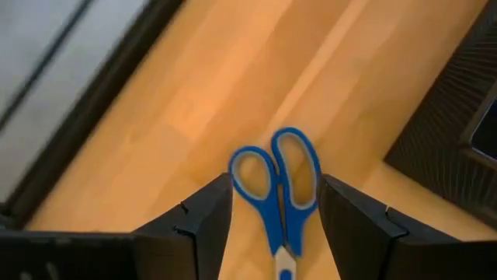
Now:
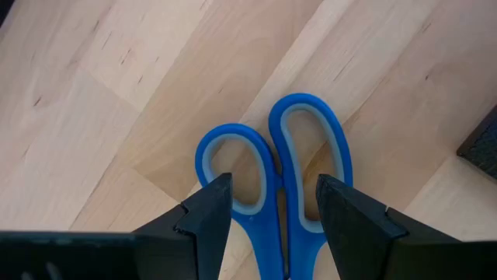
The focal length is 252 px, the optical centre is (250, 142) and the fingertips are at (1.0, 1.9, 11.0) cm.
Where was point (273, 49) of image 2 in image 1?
[273, 104]
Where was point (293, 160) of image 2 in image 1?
[286, 167]
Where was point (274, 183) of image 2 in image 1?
[275, 181]
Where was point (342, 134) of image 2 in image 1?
[314, 151]
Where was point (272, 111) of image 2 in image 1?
[273, 137]
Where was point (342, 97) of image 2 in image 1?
[313, 129]
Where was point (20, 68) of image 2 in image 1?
[126, 118]
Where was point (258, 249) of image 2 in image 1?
[267, 222]
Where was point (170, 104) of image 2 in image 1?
[212, 137]
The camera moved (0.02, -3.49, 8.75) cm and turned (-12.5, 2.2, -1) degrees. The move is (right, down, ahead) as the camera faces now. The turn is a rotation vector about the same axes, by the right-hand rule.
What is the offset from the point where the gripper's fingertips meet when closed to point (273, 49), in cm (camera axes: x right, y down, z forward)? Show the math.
Same point in image 1: (273, 104)
Lens distortion: small
Corrected for the turn = (273, 104) rotated by (12.5, -2.2, 1) degrees = (266, 45)
Disparity in x = 266 − 273 = -7 px, too small to triangulate
Estimated depth ≈ 13.0 cm
Right of the camera = (x − centre x) × depth ÷ focal length = (273 − 250) × 13.0 ÷ 252 = 1.2 cm
Down from the camera = (y − centre y) × depth ÷ focal length = (49 − 142) × 13.0 ÷ 252 = -4.8 cm
Offset = (right, down, depth) − fingertips = (1.2, -4.8, 13.0) − (1.0, 1.9, 11.0) = (0.2, -6.7, 2.0) cm
Would closing now pinch that exact spot? no
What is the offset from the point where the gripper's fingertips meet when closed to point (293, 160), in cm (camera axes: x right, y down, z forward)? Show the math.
Same point in image 1: (286, 167)
Lens distortion: small
Corrected for the turn = (286, 167) rotated by (12.5, -2.2, 1) degrees = (276, 112)
Disparity in y = 112 − 160 = -48 px
Pixels from centre = 112 − 142 = -30 px
Depth = (focal length × move down − pixels from centre × move ahead) ÷ disparity = (252 × (-3.49) − (-30) × 8.75) ÷ (-48) = (-879.48 − (-262.5)) ÷ (-48) = -616.98 ÷ (-48) = 12.9 cm
Right of the camera = (x − centre x) × depth ÷ focal length = (293 − 250) × 12.9 ÷ 252 = 2.2 cm
Down from the camera = (y − centre y) × depth ÷ focal length = (160 − 142) × 12.9 ÷ 252 = 0.9 cm
Offset = (right, down, depth) − fingertips = (2.2, 0.9, 12.9) − (1.0, 1.9, 11.0) = (1.2, -1.0, 1.9) cm
Would closing now pinch that exact spot? no
